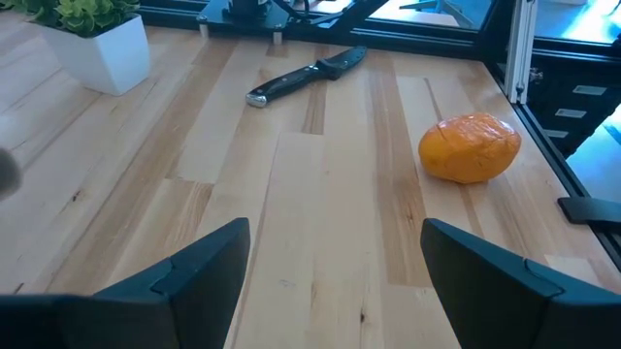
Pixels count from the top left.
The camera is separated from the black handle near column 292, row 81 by 36.7cm.
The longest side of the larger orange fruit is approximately 8.5cm.
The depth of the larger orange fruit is 25.2cm.
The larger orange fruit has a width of 5.9cm.
